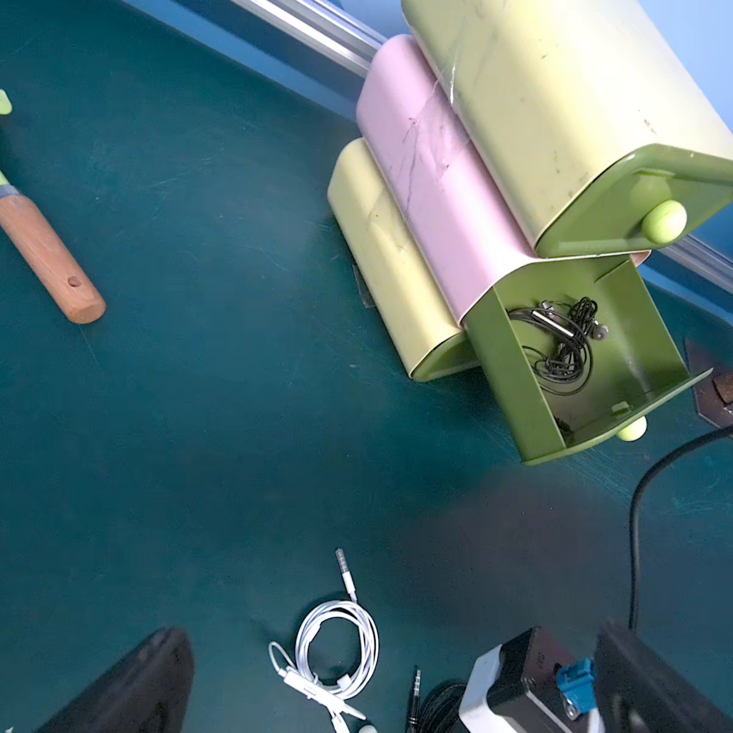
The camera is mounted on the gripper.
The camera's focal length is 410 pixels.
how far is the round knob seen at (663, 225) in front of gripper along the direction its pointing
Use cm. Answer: Around 20.5 cm forward.
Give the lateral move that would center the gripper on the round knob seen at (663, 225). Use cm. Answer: Approximately 16.6 cm to the right.
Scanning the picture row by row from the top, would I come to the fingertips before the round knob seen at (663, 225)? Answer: No.
